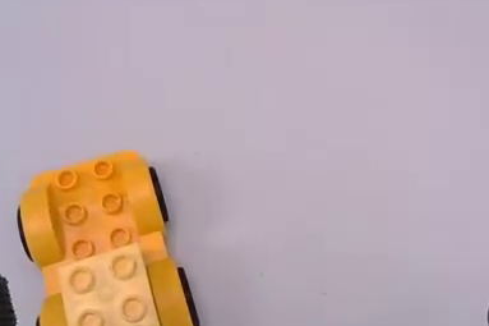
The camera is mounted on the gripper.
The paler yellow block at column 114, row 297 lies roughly 4.3 inches from the fingertips.
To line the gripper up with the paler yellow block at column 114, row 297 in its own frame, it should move 2.0 inches left and 2.7 inches down.
